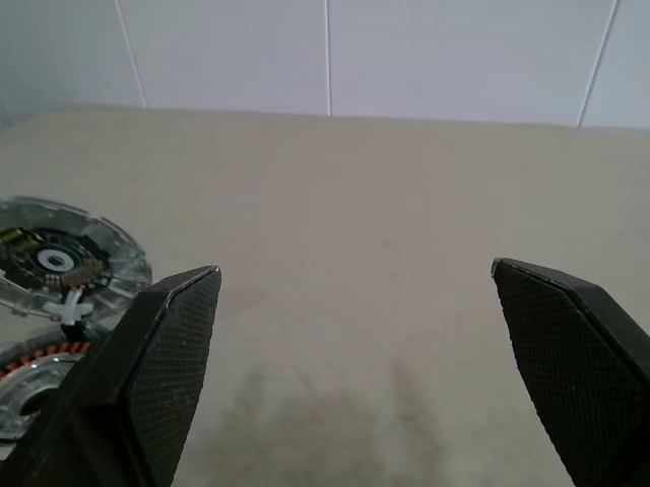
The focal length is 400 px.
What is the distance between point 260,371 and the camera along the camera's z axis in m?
0.225

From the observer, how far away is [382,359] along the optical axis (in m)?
0.230

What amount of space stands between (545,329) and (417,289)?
0.202 metres

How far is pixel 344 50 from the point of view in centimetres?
63.0

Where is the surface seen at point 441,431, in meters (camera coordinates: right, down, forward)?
(0.059, 0.091, 0.192)

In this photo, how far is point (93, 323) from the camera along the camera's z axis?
8.74 inches

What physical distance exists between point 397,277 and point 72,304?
20.6 cm

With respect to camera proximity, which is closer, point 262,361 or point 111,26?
point 262,361

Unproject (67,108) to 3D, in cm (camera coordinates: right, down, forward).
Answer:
(-50.7, -27.2, 79.3)

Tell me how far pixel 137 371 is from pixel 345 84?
66.7 centimetres

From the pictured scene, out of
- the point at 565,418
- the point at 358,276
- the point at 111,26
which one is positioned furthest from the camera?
the point at 111,26

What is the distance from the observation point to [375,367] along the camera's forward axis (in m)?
0.225

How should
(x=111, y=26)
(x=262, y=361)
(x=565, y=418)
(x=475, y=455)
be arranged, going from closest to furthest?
(x=565, y=418) → (x=475, y=455) → (x=262, y=361) → (x=111, y=26)

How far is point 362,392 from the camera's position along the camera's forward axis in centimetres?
21.2

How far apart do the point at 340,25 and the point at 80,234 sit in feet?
1.839

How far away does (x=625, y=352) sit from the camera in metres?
0.061

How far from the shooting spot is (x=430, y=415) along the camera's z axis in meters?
0.200

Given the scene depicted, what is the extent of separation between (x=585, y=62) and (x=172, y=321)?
26.46 inches

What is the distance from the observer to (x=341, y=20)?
1.992ft

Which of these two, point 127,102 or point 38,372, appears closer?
point 38,372

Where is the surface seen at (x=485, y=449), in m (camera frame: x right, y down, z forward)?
(0.077, 0.096, 0.184)

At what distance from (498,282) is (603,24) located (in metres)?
0.609

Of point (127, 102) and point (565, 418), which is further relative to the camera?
point (127, 102)
